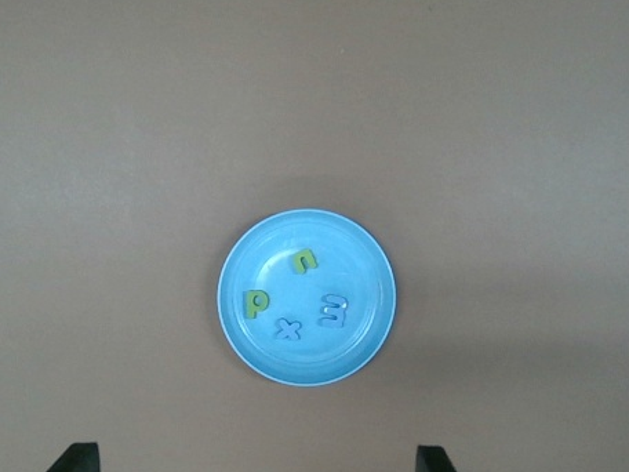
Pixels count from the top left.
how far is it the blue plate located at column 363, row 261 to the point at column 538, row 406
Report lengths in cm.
I get 28.1 centimetres.

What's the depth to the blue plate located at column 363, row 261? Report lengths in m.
0.615 metres.

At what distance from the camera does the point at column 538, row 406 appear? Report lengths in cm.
Maybe 64.4 centimetres.

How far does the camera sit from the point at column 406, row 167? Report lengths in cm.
The depth is 62.8 centimetres.

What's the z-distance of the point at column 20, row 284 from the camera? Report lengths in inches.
Looks like 23.4 inches.

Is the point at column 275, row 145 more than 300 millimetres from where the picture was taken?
yes

